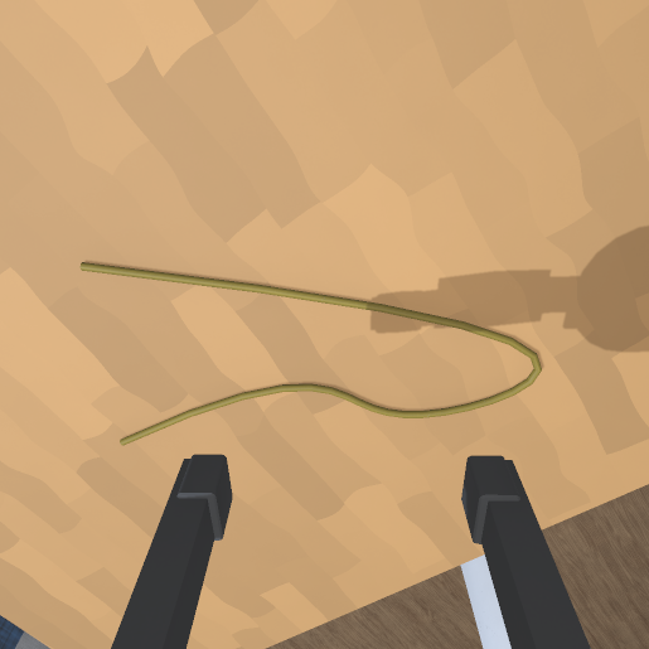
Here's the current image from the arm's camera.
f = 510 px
How far away from the viewer does the surface at 275,517 sit?
Answer:
About 27.4 centimetres
How far away from the viewer does the surface at 538,285 sit?
Answer:
About 21.4 centimetres
How far away from the viewer does the surface at 647,581 sit?
Answer:
About 128.6 centimetres
How far away from the viewer does the surface at 439,242 sit?
Answer:
About 20.6 centimetres
How far away from the viewer does the surface at 541,388 sit?
Answer:
About 23.7 centimetres
